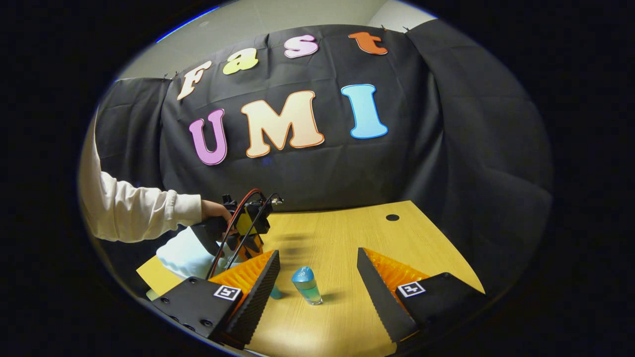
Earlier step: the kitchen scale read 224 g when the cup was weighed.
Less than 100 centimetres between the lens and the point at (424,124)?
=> Yes.
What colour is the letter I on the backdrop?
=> The letter I is light blue.
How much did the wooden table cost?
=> I can't tell the table's price from the photo.
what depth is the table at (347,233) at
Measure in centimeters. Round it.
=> About 56 centimetres.
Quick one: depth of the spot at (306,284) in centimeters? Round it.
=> About 22 centimetres.
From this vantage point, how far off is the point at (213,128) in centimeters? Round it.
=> About 66 centimetres.
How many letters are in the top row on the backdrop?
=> Four letters.
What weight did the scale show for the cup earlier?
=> The scale showed 224 g.
